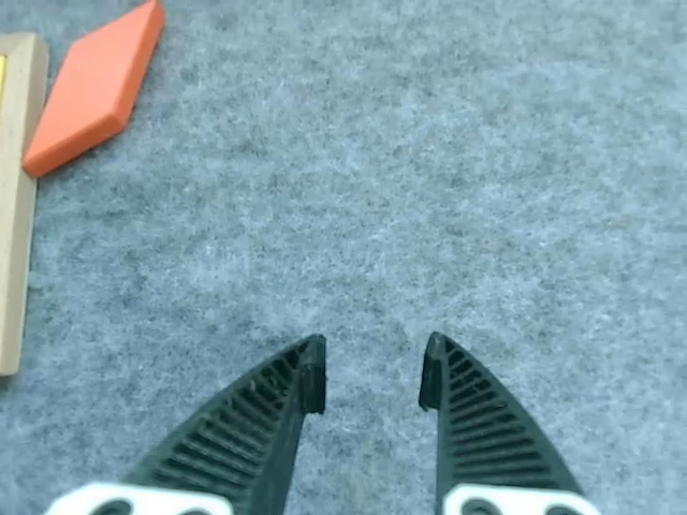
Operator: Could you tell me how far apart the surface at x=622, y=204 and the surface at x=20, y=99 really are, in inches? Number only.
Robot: 8.0
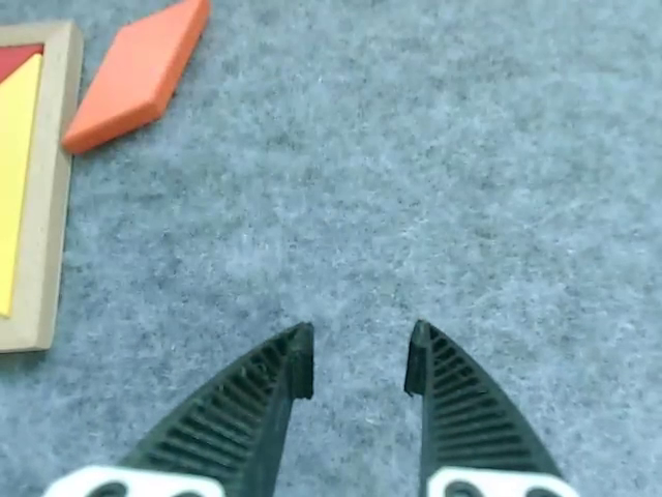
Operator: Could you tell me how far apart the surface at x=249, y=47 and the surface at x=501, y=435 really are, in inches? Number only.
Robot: 6.1
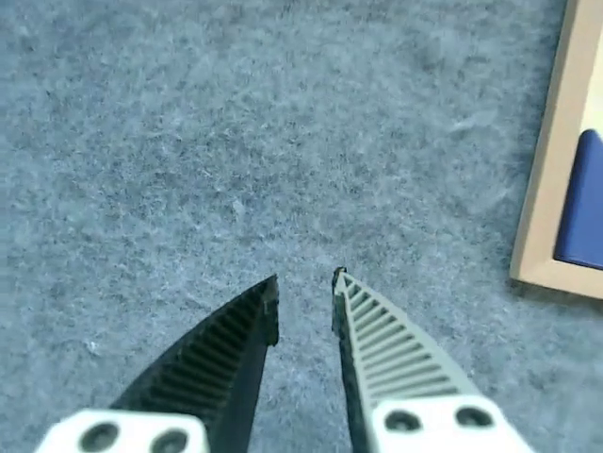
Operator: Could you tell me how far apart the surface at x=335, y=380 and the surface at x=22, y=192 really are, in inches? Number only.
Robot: 5.8
